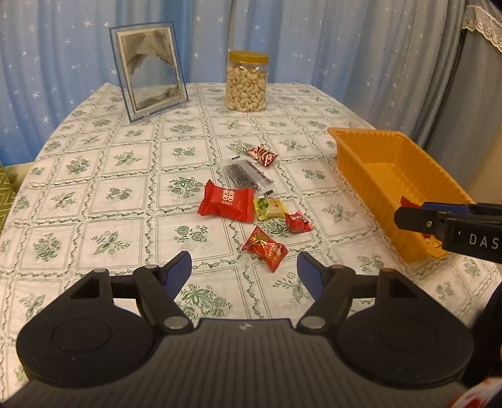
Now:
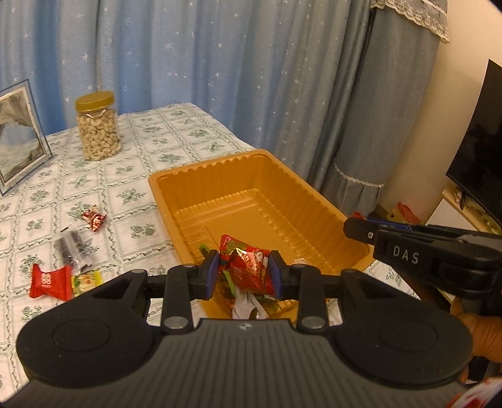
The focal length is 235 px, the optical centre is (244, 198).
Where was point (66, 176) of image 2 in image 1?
[213, 118]
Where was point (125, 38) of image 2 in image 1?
[257, 12]
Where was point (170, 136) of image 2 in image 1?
[308, 107]
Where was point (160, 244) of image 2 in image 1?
[333, 187]
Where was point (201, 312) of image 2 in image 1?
[377, 244]
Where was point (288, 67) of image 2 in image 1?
[391, 71]
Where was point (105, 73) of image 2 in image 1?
[237, 39]
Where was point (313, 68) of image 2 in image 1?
[410, 76]
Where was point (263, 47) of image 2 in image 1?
[375, 49]
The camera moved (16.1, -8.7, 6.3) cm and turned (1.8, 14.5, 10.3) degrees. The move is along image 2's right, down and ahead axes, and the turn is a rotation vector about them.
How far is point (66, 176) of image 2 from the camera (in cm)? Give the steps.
In image 1: (213, 118)
Lens distortion: too large to triangulate
Depth ~ 38.8 cm
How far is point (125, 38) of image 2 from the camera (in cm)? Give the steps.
In image 1: (257, 12)
Lens distortion: too large to triangulate
Depth ~ 56.3 cm
